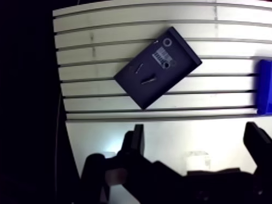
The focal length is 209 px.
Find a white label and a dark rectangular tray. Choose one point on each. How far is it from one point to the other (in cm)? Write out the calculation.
White label: at (164, 54), depth ≈ 55.2 cm
Dark rectangular tray: at (183, 53), depth ≈ 55.1 cm
Difference across the image ≈ 5.0 cm
Depth difference = 55.2 - 55.1 = 0.1 cm
Total distance = √(difference across the image² + depth difference²) = √(5.0² + 0.1²) = 5.0 cm
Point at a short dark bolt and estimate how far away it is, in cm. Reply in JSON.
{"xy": [148, 81], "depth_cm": 56.8}
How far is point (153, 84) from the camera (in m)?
0.580
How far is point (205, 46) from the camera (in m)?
0.546
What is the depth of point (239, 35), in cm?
53.1
